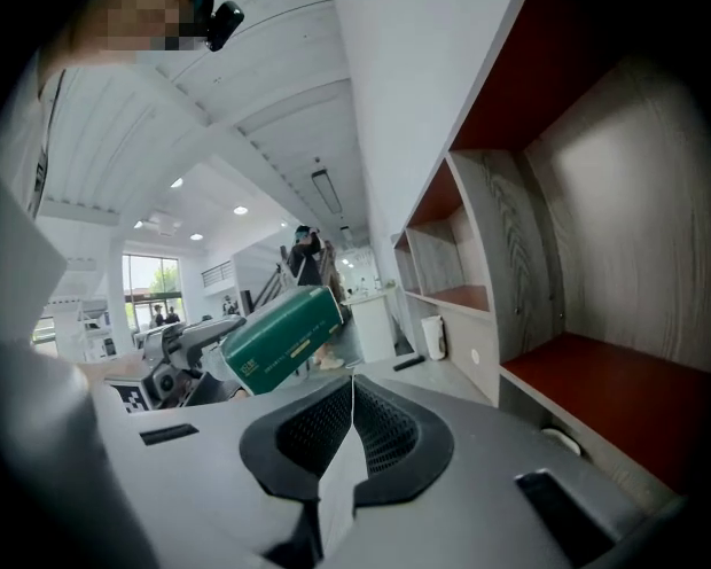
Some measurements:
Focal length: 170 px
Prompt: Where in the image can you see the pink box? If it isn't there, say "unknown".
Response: unknown

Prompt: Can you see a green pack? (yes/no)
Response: yes

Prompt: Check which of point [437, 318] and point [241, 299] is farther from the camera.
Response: point [241, 299]

